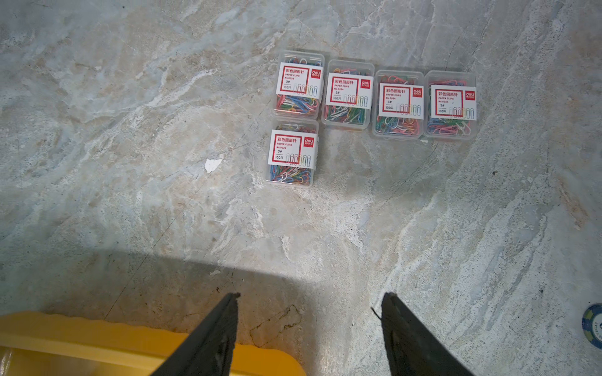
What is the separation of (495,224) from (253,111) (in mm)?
300

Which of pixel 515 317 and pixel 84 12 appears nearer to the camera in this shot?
pixel 515 317

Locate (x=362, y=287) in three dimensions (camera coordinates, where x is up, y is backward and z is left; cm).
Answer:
(-10.1, -22.7, -6.1)

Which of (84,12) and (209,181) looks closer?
(209,181)

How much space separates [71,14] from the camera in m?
0.273

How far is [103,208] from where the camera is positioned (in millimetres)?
240

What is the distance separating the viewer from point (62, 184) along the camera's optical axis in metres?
0.244

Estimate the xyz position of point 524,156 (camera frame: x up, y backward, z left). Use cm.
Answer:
(3.2, -24.2, -25.1)

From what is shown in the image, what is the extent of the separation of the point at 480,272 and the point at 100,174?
43.8 cm

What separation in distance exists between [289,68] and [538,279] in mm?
343

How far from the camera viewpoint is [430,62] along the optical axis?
26.0 centimetres

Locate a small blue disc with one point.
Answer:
(595,325)

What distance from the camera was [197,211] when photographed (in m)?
0.239

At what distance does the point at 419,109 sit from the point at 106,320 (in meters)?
0.393

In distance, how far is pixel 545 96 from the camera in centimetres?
25.1

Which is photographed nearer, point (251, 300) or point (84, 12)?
point (251, 300)

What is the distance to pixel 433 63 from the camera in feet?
0.854

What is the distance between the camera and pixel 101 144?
0.250m
